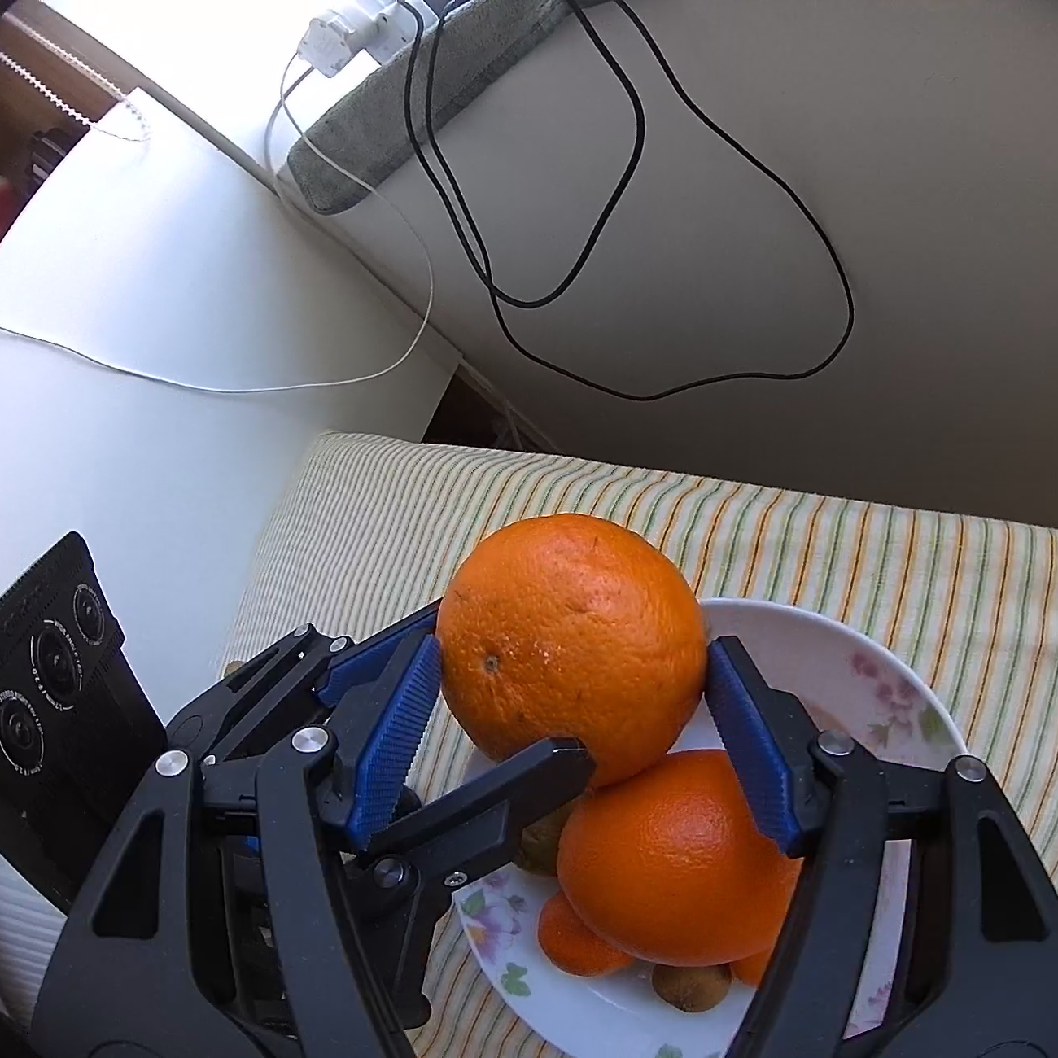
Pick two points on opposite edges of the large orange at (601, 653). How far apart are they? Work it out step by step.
True size ≈ 6.3 cm
Endpoints: (438, 610), (703, 680)
Apparent size = √((703 − 438)² + (680 − 610)²) = 274 px
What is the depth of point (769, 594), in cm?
16.0
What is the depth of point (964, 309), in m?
0.223
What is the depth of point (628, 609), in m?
0.100
